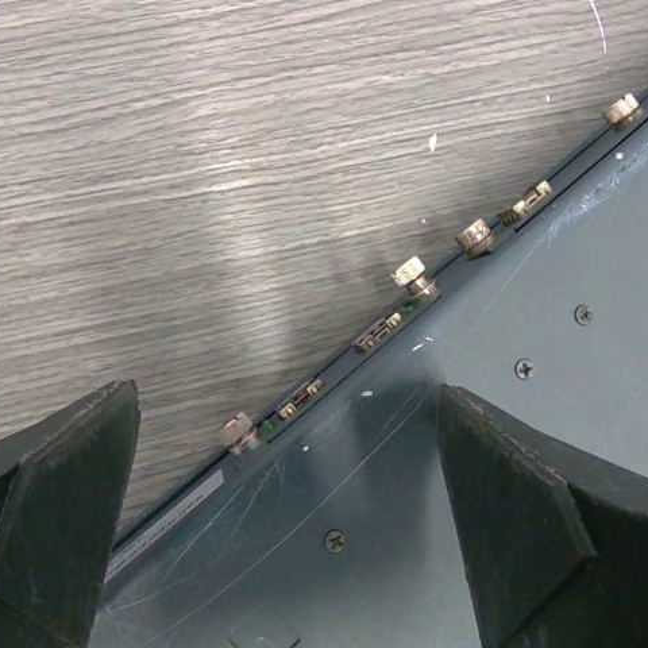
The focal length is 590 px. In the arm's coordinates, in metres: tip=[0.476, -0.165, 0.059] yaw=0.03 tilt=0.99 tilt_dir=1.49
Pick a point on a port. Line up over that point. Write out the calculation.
Port: at (313, 385)
Going straight down, the gripper lands at: (268, 395)
Gap right in the picture ≈ 0.010 m
Gap up in the picture ≈ 0.004 m
Picture right, in the arm's axes = (cos(yaw), sin(yaw)) = (cos(0.03), sin(0.03)) = (1.000, 0.030)
Picture up, in the arm's axes = (-sin(yaw), cos(yaw)) = (-0.030, 1.000)
Move = gap right × picture right + gap up × picture up = 0.010 × (1.000, 0.030) + 0.004 × (-0.030, 1.000) = (0.010, 0.004) m
Goal = tip + move = (0.476, -0.165) + (0.010, 0.004) = (0.486, -0.161) m
Length of the move = √(0.010² + 0.004²) = 0.011 m
Lined up before moving (within 0.02 m)? 0.011 < 0.02, so yes
